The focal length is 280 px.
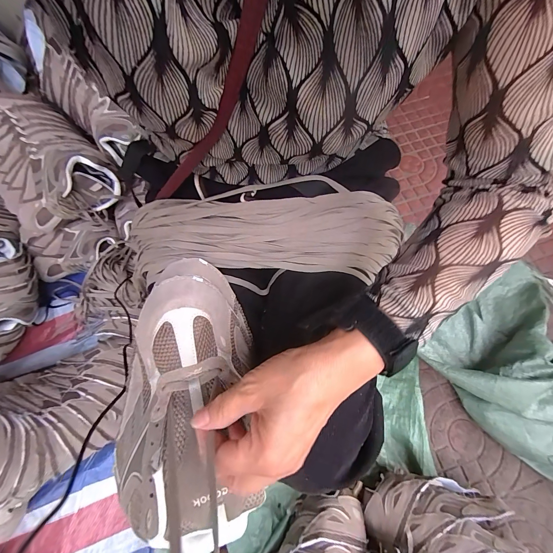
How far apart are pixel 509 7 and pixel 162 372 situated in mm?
344

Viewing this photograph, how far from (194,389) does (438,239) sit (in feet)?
0.795

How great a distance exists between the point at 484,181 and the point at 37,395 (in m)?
0.791

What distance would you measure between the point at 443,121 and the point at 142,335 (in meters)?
0.454

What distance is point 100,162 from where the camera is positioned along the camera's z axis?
1.891 ft

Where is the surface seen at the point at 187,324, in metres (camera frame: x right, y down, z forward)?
(-0.084, 0.045, 0.266)

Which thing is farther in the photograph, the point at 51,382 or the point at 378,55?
the point at 51,382

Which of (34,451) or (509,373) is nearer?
(34,451)

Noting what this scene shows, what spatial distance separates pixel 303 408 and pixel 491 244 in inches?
6.64

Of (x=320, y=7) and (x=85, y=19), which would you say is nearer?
(x=85, y=19)

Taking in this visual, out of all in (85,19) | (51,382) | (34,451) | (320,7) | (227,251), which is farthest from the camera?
(51,382)

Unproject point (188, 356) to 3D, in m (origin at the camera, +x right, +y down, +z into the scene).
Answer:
(-0.082, 0.075, 0.266)

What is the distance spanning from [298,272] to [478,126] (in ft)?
0.653

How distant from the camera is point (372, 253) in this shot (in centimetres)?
33.1

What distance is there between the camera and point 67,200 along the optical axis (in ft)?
1.940

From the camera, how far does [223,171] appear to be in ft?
0.944

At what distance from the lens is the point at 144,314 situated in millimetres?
273

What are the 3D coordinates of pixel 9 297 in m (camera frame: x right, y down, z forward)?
(-0.621, 0.048, 0.657)

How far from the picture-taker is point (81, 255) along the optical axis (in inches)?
27.92

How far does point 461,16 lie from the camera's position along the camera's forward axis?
156mm

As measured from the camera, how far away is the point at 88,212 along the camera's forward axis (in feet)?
2.055

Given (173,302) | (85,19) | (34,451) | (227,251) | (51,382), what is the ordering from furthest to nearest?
(51,382)
(34,451)
(227,251)
(173,302)
(85,19)

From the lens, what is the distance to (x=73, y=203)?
1.970 ft
